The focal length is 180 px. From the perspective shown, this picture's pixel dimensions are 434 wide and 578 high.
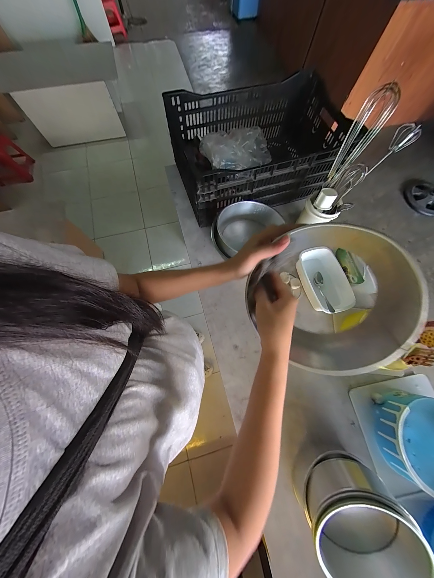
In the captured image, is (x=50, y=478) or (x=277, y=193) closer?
(x=50, y=478)

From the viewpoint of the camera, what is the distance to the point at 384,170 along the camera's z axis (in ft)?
5.628

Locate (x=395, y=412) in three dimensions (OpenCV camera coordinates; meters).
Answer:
(0.481, 0.333, 0.492)

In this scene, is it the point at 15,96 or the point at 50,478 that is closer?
the point at 50,478

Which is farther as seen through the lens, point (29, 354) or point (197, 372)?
point (197, 372)

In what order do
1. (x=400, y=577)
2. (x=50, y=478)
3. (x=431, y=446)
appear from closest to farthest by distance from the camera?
(x=50, y=478)
(x=400, y=577)
(x=431, y=446)

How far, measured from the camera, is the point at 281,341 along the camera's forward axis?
23.0cm

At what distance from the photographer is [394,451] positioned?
18.42 inches

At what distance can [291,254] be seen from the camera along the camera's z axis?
302mm

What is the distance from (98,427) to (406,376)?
83.3 cm

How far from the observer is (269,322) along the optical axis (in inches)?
9.44

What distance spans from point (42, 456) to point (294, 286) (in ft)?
2.206

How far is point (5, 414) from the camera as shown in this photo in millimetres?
114

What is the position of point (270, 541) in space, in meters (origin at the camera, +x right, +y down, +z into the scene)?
(0.144, 0.676, 0.489)

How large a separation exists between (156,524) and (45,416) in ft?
0.504

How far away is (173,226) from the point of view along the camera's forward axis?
1537mm

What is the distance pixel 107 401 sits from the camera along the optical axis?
0.593 feet

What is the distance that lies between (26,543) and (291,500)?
64.7cm

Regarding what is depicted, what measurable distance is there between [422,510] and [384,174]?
2324 millimetres

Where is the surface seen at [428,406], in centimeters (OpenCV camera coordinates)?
(56.5, 31.4, 48.9)

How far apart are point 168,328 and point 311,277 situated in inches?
21.76

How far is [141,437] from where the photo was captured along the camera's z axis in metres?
0.205

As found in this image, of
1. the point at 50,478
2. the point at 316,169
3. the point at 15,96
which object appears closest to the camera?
the point at 50,478
